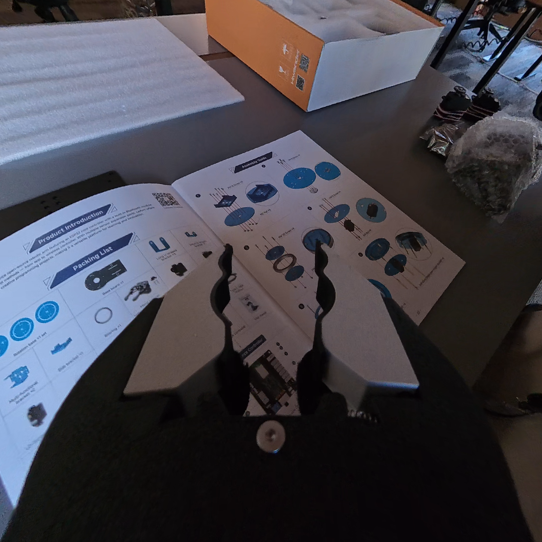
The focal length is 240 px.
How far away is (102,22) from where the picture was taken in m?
0.413

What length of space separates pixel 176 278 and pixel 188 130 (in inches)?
8.96

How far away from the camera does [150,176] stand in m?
0.275

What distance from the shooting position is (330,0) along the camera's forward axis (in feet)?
1.511

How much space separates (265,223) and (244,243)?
3.6 centimetres

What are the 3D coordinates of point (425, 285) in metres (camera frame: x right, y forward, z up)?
(0.167, 0.259, -0.016)

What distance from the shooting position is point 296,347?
20.3 cm

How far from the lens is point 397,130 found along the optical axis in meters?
0.401

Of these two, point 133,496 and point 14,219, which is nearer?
point 133,496

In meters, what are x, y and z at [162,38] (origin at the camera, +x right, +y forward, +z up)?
(-0.188, 0.420, 0.404)

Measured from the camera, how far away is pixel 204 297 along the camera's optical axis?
0.305 feet

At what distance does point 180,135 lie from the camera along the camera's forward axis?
0.315 m

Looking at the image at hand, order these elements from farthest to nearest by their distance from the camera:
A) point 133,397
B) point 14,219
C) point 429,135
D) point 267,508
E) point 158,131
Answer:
1. point 429,135
2. point 158,131
3. point 14,219
4. point 133,397
5. point 267,508

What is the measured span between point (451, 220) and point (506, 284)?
3.82 inches

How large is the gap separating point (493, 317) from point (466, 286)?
0.039 meters

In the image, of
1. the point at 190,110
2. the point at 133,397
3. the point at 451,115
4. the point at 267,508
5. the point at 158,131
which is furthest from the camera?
the point at 451,115

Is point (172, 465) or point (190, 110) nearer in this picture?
point (172, 465)

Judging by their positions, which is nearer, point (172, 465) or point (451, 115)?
point (172, 465)

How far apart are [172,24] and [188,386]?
65.5 cm

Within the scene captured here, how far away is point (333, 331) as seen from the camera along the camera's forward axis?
3.09 inches

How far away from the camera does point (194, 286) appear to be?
98mm

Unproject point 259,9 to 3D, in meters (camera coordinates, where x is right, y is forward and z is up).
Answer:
(-0.017, 0.352, 0.384)

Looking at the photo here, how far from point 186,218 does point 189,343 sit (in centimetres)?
19.7
